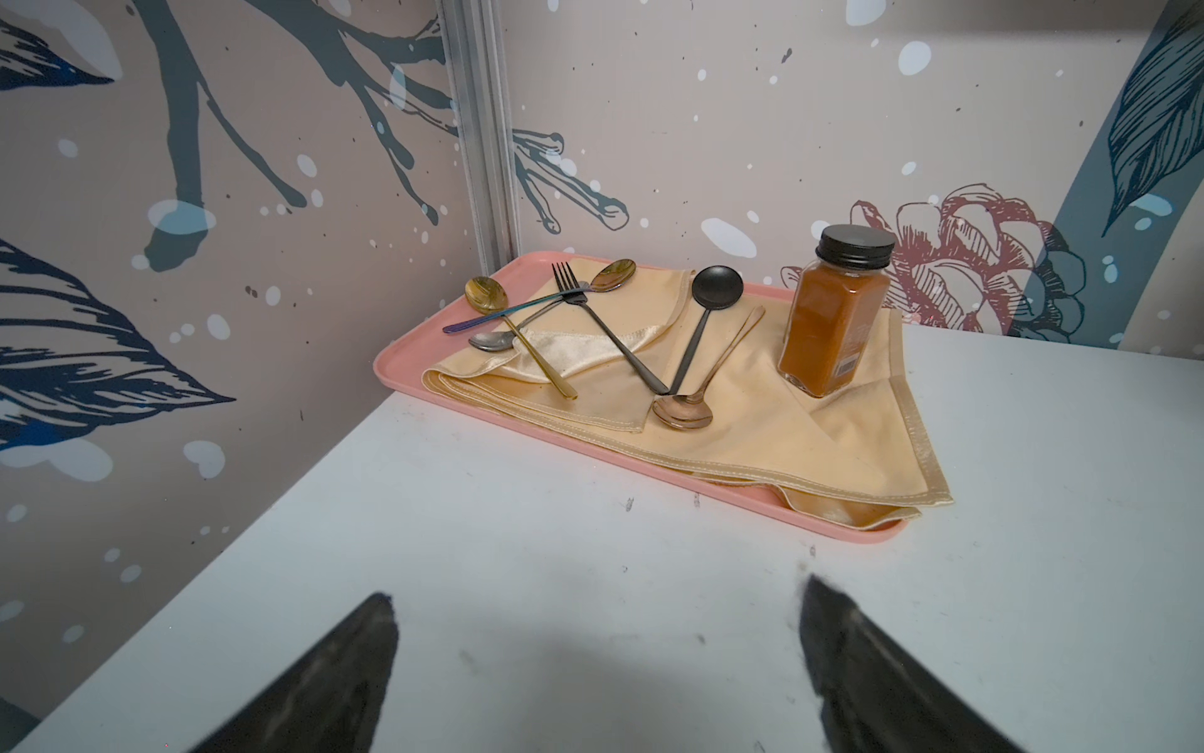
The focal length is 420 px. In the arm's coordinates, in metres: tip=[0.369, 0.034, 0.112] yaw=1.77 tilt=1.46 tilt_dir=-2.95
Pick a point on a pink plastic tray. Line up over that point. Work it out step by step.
Pink plastic tray: at (417, 339)
Spot straight below the gripper: below the picture
Gap right in the picture ≈ -0.161 m
Gap up in the picture ≈ 0.276 m
Picture right, in the arm's axes = (cos(yaw), sin(yaw)) = (cos(1.77), sin(1.77)) = (-0.198, 0.980)
Picture up, in the arm's axes = (-sin(yaw), cos(yaw)) = (-0.980, -0.198)
Move = gap right * picture right + gap up * picture up = -0.161 * (-0.198, 0.980) + 0.276 * (-0.980, -0.198) = (-0.239, -0.212) m
Goal = tip + move = (0.369, 0.034) + (-0.239, -0.212) = (0.130, -0.178) m
Distance to move = sqrt((-0.239)^2 + (-0.212)^2) = 0.319 m
Lined up already (within 0.02 m)? 0.319 >= 0.02, so no
